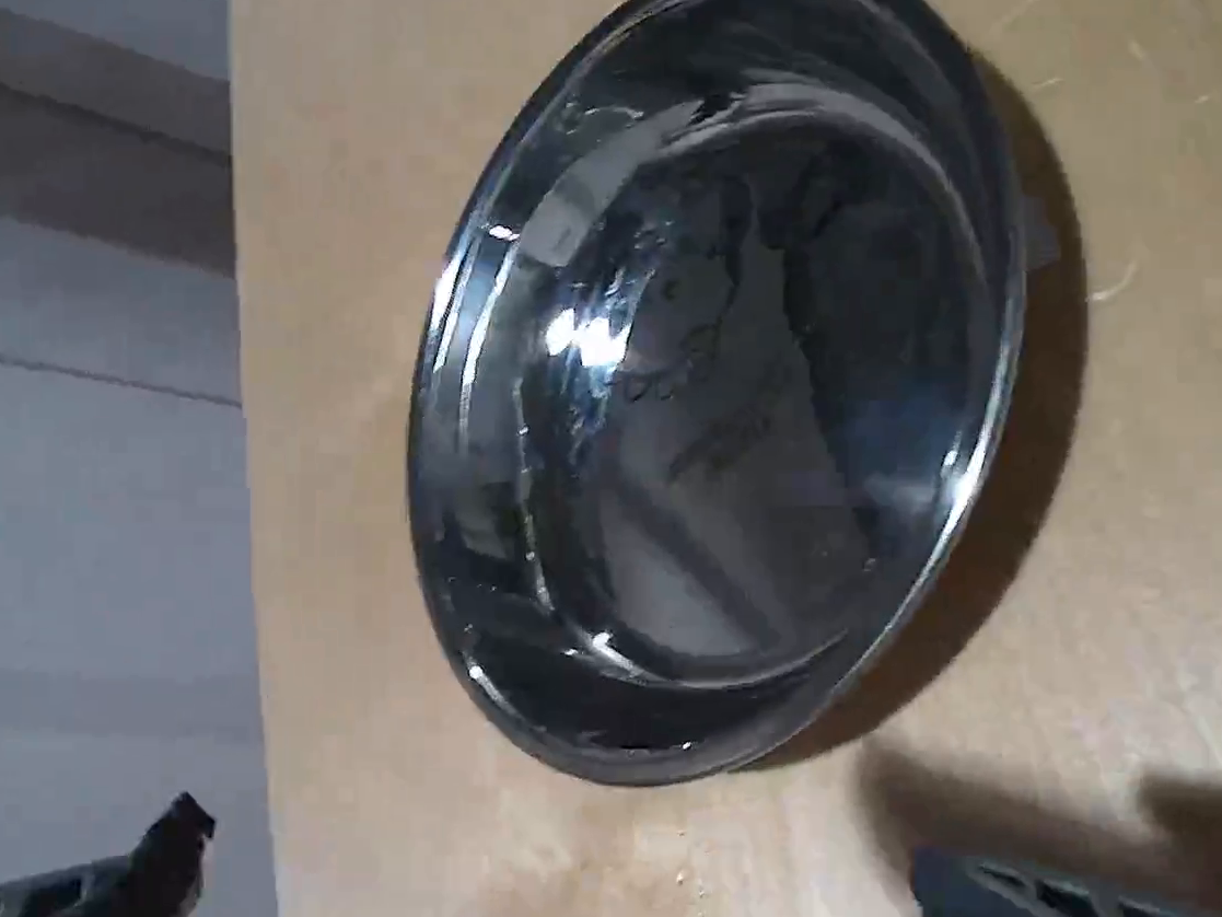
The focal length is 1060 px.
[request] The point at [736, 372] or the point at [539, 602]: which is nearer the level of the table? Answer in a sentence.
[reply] Of the point at [736, 372] and the point at [539, 602], the point at [736, 372] is lower.
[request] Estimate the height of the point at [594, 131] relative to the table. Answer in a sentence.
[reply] The point at [594, 131] is 25 mm above the table.
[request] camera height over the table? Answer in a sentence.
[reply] The lens's height over the table is 203 mm.
